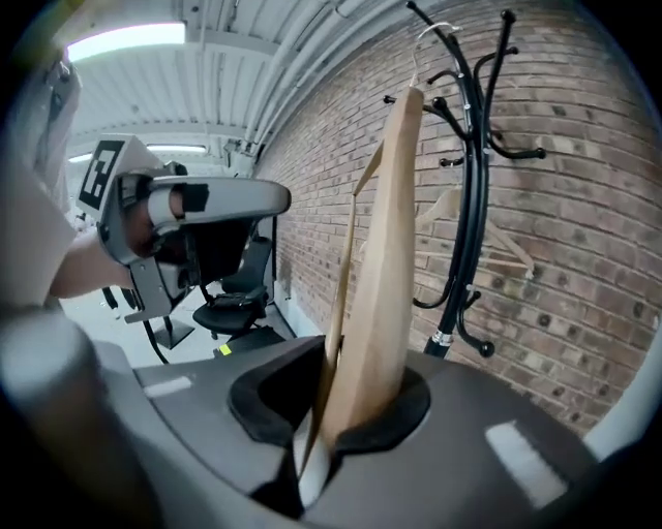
Range to pixel x=301, y=190 (cm)? Leave out the unit.
121.9
What depth does the camera see pixel x=261, y=197 at (cm)? Leave out the unit.
10.7
Work out how far pixel x=339, y=157 is from the camera's viewpoint. In cm, please. Leave out the unit.
79.8
I want to know how far pixel x=242, y=195 is from the camera. In cm, please. Leave out the unit.
9.8
